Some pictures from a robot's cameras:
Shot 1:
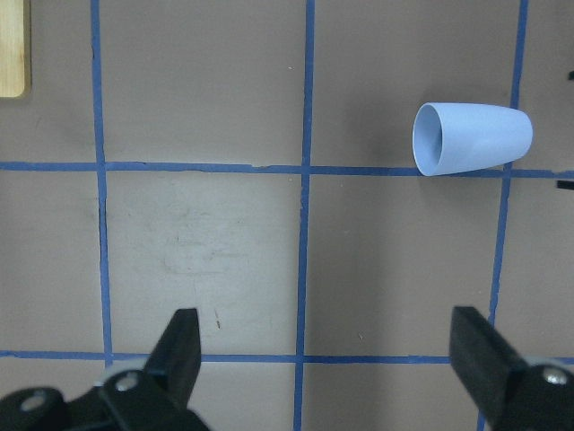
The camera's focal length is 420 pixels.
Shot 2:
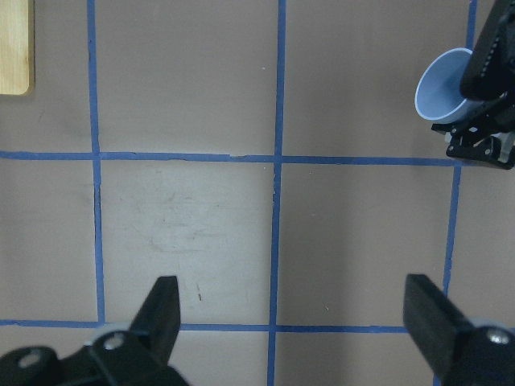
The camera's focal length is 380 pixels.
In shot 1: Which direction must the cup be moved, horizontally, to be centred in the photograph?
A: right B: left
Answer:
B: left
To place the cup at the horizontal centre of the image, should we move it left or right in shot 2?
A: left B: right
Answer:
A: left
